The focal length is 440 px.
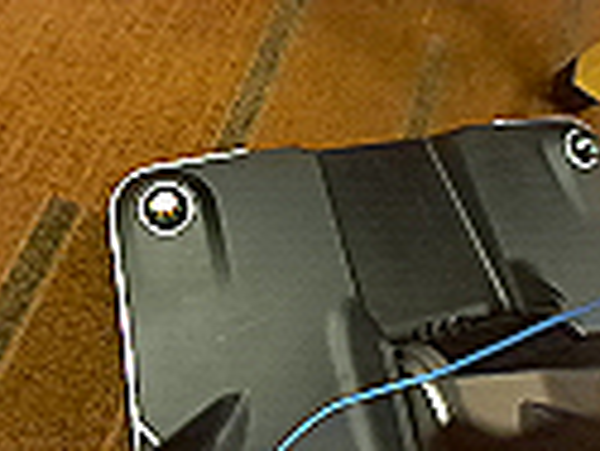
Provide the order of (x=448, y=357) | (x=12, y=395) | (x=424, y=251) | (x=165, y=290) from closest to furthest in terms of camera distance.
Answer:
(x=448, y=357)
(x=165, y=290)
(x=424, y=251)
(x=12, y=395)

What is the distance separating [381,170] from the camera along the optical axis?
1.771ft

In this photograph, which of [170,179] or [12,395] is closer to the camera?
[170,179]

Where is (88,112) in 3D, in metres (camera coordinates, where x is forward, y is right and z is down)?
(0.738, -0.352, -0.189)

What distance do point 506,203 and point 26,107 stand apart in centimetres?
74.1

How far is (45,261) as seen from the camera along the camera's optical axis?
0.67 meters

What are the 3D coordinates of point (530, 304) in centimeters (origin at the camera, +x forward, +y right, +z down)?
(48.3, 25.9, 8.9)

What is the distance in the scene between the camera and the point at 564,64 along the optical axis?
3.304 ft

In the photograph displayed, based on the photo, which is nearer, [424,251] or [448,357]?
[448,357]

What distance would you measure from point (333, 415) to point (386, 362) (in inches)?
2.79

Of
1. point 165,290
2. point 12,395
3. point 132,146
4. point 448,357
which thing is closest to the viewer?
point 448,357

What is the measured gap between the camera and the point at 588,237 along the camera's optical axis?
533 millimetres

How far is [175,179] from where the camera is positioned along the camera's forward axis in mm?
453

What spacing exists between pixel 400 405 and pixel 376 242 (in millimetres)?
178

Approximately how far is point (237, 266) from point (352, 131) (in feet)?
1.60

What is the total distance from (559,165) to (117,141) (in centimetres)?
66.8

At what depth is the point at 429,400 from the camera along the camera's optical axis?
345mm

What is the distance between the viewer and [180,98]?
2.559ft

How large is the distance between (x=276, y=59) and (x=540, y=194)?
53.9cm

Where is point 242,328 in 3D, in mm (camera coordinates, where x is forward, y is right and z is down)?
(426, -56, 101)

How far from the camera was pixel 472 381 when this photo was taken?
0.32 meters

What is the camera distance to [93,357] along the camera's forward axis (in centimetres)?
65.4

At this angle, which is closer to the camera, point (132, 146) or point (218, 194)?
point (218, 194)
